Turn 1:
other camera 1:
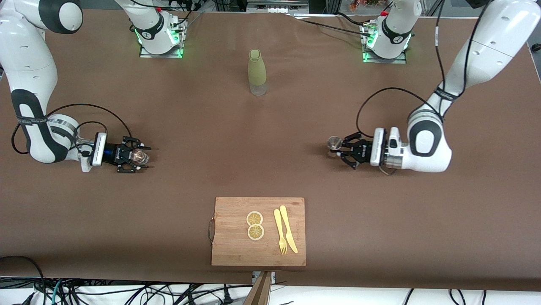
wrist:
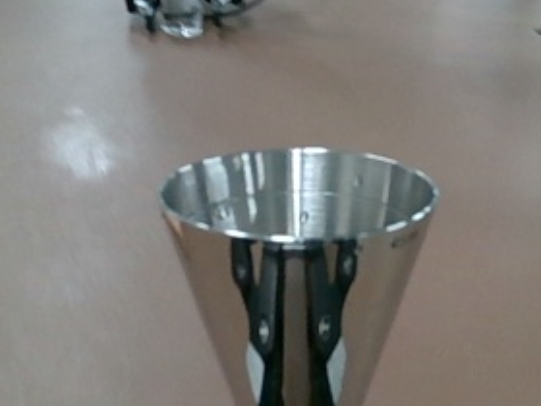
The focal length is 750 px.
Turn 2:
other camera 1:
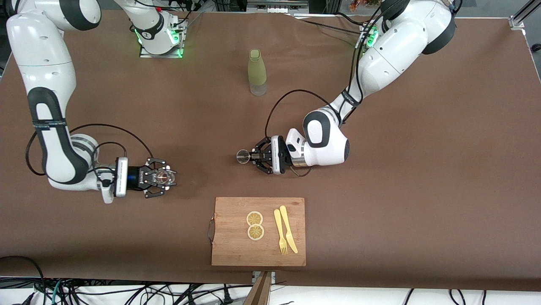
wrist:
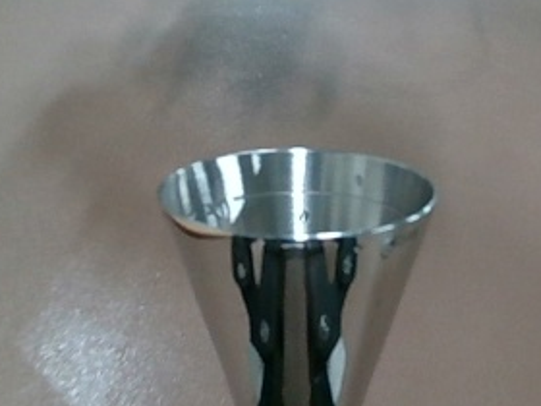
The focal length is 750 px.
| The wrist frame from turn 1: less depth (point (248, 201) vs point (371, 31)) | point (248, 201) |
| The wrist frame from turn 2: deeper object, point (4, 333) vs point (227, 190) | point (4, 333) |
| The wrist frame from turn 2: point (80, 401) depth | 26.2 centimeters |
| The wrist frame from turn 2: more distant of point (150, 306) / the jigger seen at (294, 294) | point (150, 306) |
